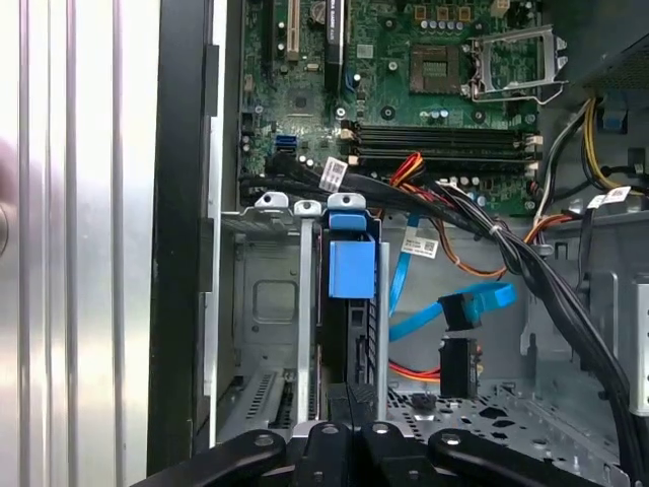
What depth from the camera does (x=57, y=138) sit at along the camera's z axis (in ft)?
1.118

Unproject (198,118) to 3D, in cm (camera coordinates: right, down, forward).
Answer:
(-5.2, -5.5, 16.9)

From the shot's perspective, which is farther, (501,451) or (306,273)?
(306,273)

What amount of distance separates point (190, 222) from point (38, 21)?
31.5 centimetres

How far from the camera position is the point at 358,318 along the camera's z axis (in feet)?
0.621

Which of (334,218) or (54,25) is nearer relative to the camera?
(334,218)

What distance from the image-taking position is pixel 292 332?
337 mm

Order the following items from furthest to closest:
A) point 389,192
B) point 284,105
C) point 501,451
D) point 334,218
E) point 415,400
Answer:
point 284,105 > point 415,400 > point 389,192 > point 334,218 > point 501,451

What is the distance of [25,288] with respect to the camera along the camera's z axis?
33.9 centimetres

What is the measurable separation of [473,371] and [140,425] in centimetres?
29.7

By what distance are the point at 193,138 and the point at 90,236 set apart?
22.7 centimetres

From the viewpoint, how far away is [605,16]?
0.870 feet

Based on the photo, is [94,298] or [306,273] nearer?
[306,273]

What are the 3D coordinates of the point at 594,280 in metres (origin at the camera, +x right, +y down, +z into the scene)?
(0.179, 0.021, 0.262)

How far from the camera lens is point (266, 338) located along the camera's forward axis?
33.6 cm

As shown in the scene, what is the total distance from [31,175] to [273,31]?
0.237 m

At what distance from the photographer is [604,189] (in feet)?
0.993

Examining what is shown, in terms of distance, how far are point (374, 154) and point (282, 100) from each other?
87mm

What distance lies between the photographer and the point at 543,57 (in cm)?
31.2

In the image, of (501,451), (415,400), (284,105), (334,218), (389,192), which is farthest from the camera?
(284,105)

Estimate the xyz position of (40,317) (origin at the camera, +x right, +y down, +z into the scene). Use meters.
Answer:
(-0.240, 0.059, 0.339)

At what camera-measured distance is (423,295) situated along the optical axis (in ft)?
1.123

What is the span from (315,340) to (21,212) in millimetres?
304
